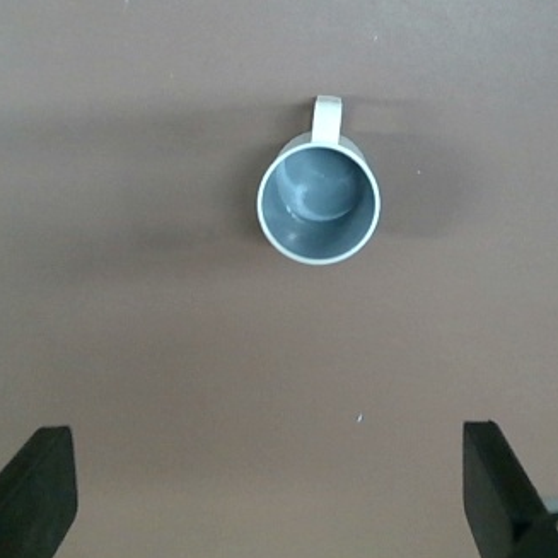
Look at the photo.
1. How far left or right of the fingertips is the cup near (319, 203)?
Should be 18 mm right.
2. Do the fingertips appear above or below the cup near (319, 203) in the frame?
In the frame, the fingertips are below the cup near (319, 203).
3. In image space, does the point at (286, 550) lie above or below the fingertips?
In the picture, the point at (286, 550) is below the fingertips.
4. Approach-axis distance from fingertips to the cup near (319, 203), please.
I'd say 377 mm.
